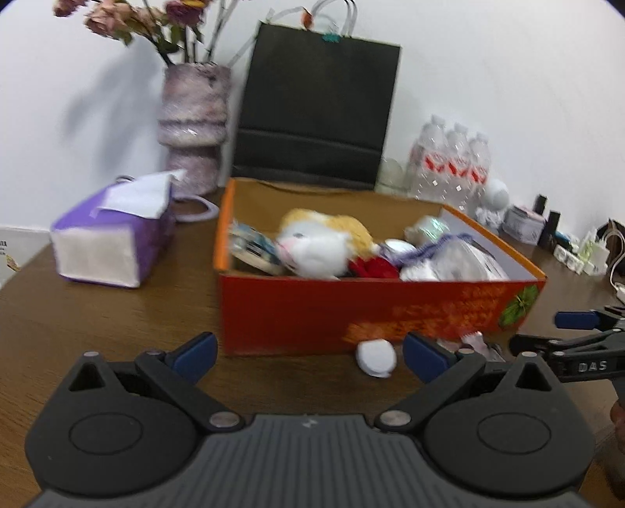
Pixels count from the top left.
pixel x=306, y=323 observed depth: 0.191 meters
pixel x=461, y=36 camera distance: 0.447 meters
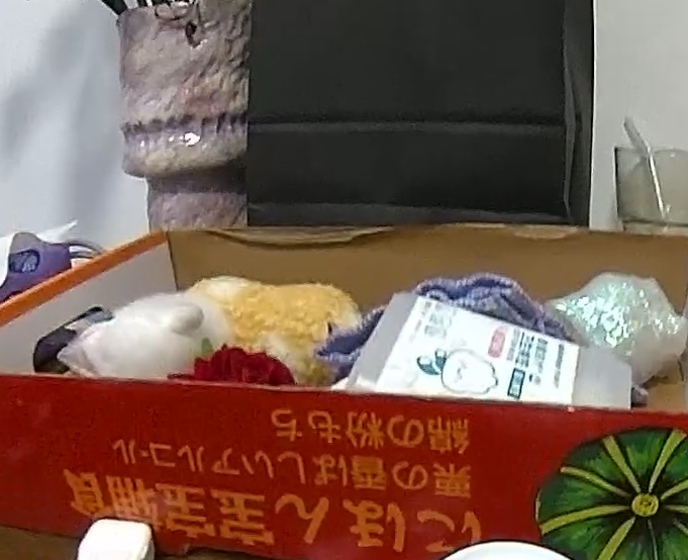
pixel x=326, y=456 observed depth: 0.216 meters
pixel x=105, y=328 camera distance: 0.321 meters
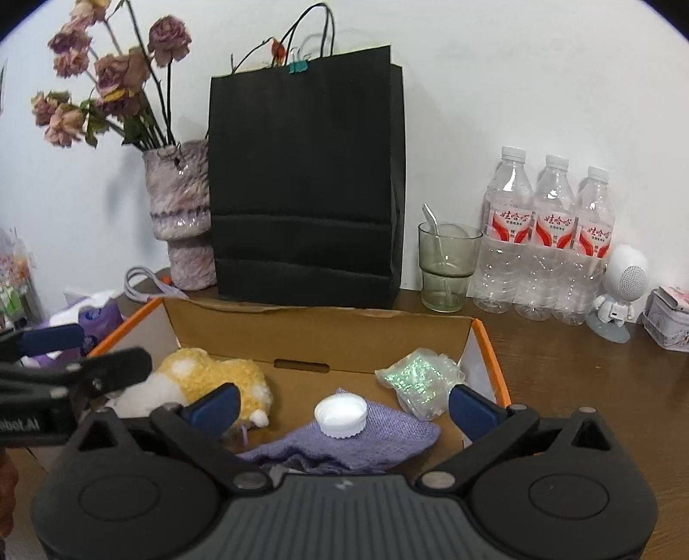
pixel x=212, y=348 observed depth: 0.334 meters
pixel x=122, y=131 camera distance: 0.349 meters
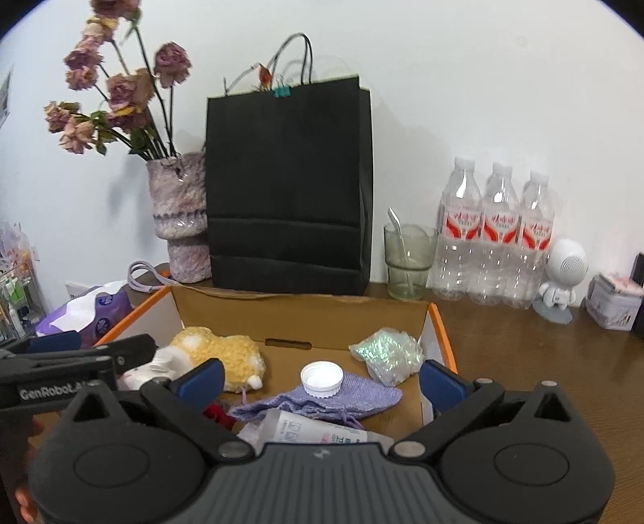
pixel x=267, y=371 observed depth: 0.320 meters
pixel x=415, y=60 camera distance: 0.350 meters
